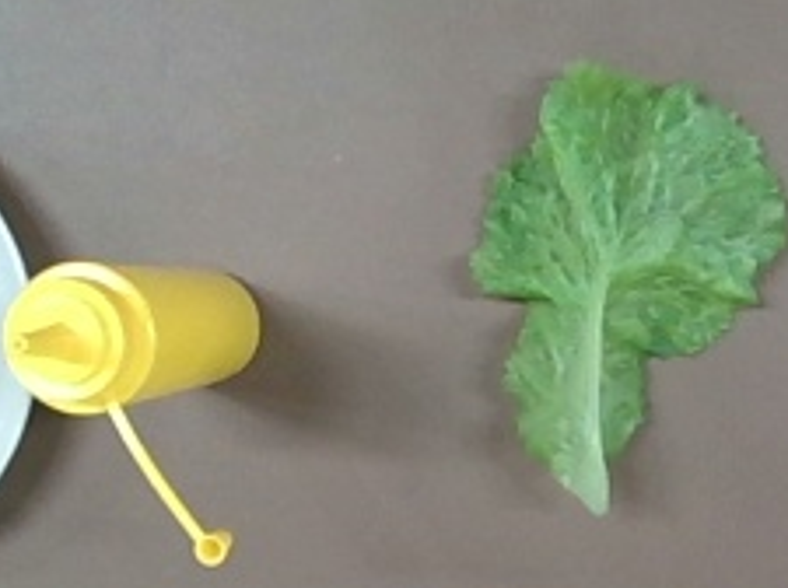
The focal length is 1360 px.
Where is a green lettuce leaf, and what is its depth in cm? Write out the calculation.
Position in the image: (635, 225)
Endpoints: (511, 389), (716, 109)
Apparent size = √((716 − 511)² + (389 − 109)²) = 347 px
Actual size ≈ 13.8 cm
Depth = focal length × actual size / apparent size = 1360 × 13.8 / 347 = 54.1 cm
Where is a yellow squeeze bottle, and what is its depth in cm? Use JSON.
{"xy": [106, 337], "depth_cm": 41.4}
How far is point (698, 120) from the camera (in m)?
0.538
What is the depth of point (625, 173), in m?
0.536
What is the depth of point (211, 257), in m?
0.560
